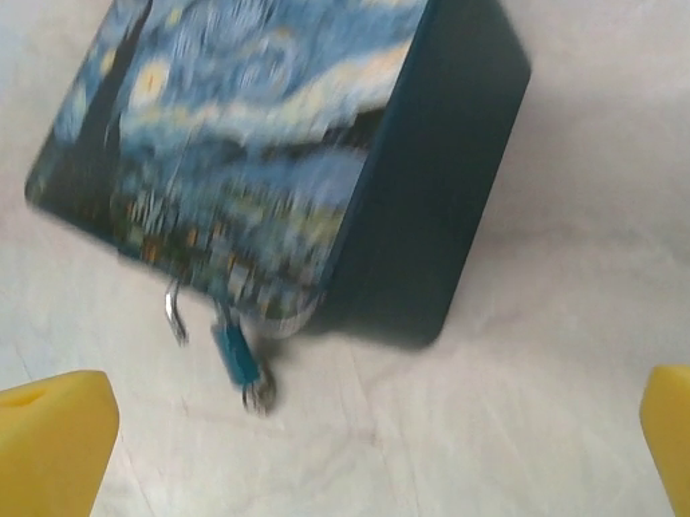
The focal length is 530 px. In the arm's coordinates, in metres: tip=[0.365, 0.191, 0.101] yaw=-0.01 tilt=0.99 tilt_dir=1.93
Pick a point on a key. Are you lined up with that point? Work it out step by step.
Key: at (257, 394)
Going straight down, the gripper lands at: (518, 414)
Gap right in the image ≈ -0.107 m
Gap up in the image ≈ 0.011 m
Image right, in the arm's axes = (cos(yaw), sin(yaw)) = (cos(-0.01), sin(-0.01)) = (1.000, -0.010)
Image up, in the arm's axes = (-sin(yaw), cos(yaw)) = (0.010, 1.000)
Move = gap right × image right + gap up × image up = -0.107 × (1.000, -0.010) + 0.011 × (0.010, 1.000) = (-0.107, 0.012) m
New position = tip + move = (0.365, 0.191) + (-0.107, 0.012) = (0.258, 0.203) m
Distance to move = √((-0.107)² + 0.012²) = 0.108 m
Lined up (within 0.02 m)? 0.108 ≥ 0.02, so no
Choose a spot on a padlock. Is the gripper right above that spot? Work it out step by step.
Padlock: at (231, 348)
Going straight down, the gripper lands at: (518, 414)
Gap right in the image ≈ -0.103 m
Gap up in the image ≈ 0.026 m
Image right, in the arm's axes = (cos(yaw), sin(yaw)) = (cos(-0.01), sin(-0.01)) = (1.000, -0.010)
Image up, in the arm's axes = (-sin(yaw), cos(yaw)) = (0.010, 1.000)
Move = gap right × image right + gap up × image up = -0.103 × (1.000, -0.010) + 0.026 × (0.010, 1.000) = (-0.103, 0.027) m
New position = tip + move = (0.365, 0.191) + (-0.103, 0.027) = (0.262, 0.218) m
Distance to move = √((-0.103)² + 0.027²) = 0.106 m
Lined up (within 0.02 m)? 0.106 ≥ 0.02, so no
